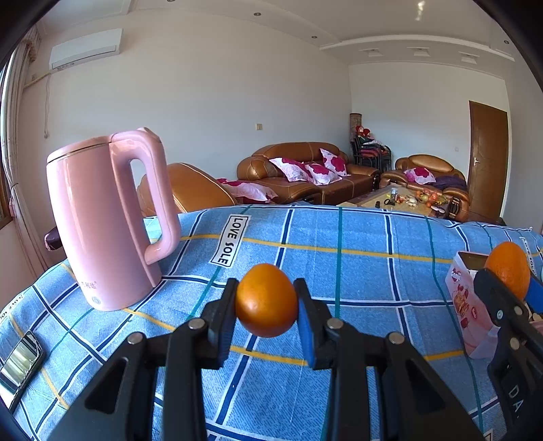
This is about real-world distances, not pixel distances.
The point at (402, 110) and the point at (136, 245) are 4.43 meters apart.
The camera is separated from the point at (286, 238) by 0.29 meters.
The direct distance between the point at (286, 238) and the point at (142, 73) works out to 2.28 meters.
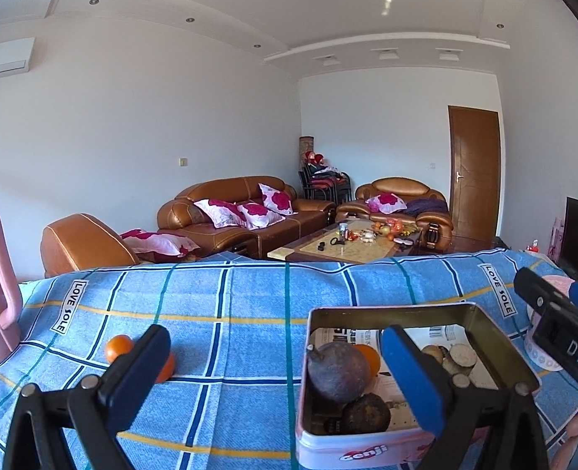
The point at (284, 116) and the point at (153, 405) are 4.28 meters apart.
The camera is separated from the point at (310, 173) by 3.91 meters.
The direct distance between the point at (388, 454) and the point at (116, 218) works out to 2.42 meters.
